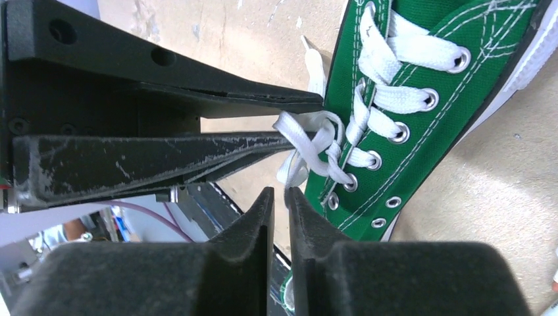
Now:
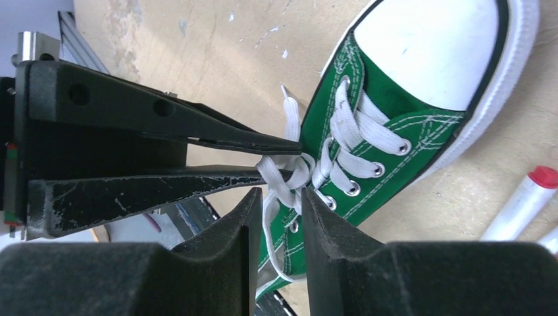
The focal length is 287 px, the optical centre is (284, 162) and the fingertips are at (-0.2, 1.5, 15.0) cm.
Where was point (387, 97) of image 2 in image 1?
[425, 5]
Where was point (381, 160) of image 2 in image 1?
[431, 84]
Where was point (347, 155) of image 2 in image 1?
[385, 89]
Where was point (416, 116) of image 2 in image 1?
[473, 8]
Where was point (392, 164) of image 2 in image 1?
[447, 88]
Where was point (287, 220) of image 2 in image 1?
[323, 194]
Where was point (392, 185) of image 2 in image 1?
[452, 122]
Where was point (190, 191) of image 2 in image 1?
[202, 155]
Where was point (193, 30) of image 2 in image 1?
[206, 31]
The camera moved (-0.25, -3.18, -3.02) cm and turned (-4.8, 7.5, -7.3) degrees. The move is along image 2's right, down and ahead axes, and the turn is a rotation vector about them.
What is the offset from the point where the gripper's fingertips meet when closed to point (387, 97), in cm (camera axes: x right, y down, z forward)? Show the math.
Match in image 1: (425, 5)
Lens distortion: small
Without the rotation = (425, 5) rotated by (4.8, -7.5, 7.3) degrees = (406, 0)
Shift in y = 0 - 97 = -97 px
Pixels from centre = 0 - 162 = -162 px
Depth = (focal length × move down - pixels from centre × move ahead) / shift = (287 × (-3.18) - (-162) × (-3.02)) / (-97) = (-912.66 - 489.24) / (-97) = -1401.9 / (-97) = 14.5 cm
Right of the camera = (x - centre x) × depth / focal length = (387 - 284) × 14.5 / 287 = 5.2 cm
Down from the camera = (y - centre y) × depth / focal length = (97 - 162) × 14.5 / 287 = -3.3 cm
From the fingertips = (right, down, depth) - fingertips = (5.2, -3.3, 14.5) - (-0.2, 1.5, 15.0) = (5.4, -4.8, -0.5) cm
If I closed now, would that point be between the fingertips? no
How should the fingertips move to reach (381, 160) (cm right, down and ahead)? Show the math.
Match in image 1: (431, 84)
Lens distortion: small
Without the rotation = (431, 84) rotated by (4.8, -7.5, 7.3) degrees = (399, 79)
Shift in y = 79 - 160 = -81 px
Pixels from centre = 79 - 162 = -83 px
Depth = (focal length × move down - pixels from centre × move ahead) / shift = (287 × (-3.18) - (-83) × (-3.02)) / (-81) = (-912.66 - 250.66) / (-81) = -1163.32 / (-81) = 14.4 cm
Right of the camera = (x - centre x) × depth / focal length = (381 - 284) × 14.4 / 287 = 4.9 cm
Down from the camera = (y - centre y) × depth / focal length = (160 - 162) × 14.4 / 287 = -0.1 cm
From the fingertips = (right, down, depth) - fingertips = (4.9, -0.1, 14.4) - (-0.2, 1.5, 15.0) = (5.1, -1.6, -0.6) cm
If I closed now, would that point be between the fingertips? no
